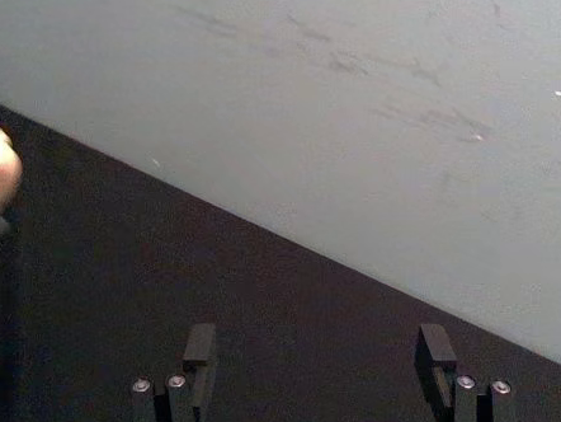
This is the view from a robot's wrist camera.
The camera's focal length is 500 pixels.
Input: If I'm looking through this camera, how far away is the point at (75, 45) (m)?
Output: 0.469 m
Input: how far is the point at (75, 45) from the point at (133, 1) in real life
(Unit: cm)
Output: 8.0 cm
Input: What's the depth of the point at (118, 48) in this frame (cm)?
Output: 45.5 cm
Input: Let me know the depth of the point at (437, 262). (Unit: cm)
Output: 43.4 cm
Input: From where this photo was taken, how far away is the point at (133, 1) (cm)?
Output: 43.1 cm
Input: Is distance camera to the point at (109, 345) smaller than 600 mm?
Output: Yes
